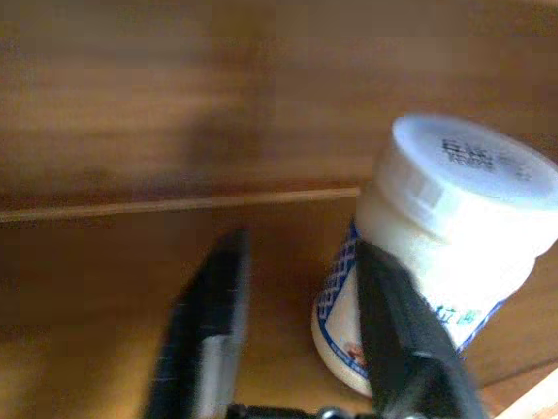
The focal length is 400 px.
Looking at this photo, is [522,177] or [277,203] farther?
[277,203]

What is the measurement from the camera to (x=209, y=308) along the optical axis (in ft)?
0.25

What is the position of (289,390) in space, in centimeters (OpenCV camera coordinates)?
(0.4, 7.0, 15.1)

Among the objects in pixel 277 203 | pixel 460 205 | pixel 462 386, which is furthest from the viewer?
pixel 277 203

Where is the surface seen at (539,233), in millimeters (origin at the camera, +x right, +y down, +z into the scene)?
(70, 6, 105)

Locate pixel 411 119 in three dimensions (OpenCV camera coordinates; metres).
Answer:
(0.046, -0.031, 0.138)

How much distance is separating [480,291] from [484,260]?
13 millimetres

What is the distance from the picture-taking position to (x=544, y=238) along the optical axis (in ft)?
0.35

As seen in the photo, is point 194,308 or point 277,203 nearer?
point 194,308

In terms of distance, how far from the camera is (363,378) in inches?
5.02

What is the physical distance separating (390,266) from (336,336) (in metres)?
0.06

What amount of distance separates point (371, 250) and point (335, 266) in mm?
31

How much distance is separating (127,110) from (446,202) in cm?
15.6

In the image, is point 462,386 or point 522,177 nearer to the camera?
point 462,386

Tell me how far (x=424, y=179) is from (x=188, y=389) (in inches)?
3.15

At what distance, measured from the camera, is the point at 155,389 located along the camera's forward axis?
0.215 ft

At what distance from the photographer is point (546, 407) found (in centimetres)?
17.2

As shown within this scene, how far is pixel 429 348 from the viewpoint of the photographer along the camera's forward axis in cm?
7.4

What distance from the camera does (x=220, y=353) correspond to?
0.07 meters

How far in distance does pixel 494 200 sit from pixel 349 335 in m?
0.06

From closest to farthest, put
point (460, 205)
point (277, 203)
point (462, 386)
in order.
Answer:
point (462, 386), point (460, 205), point (277, 203)

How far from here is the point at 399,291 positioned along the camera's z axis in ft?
0.29

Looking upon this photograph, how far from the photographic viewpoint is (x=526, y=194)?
0.11 m
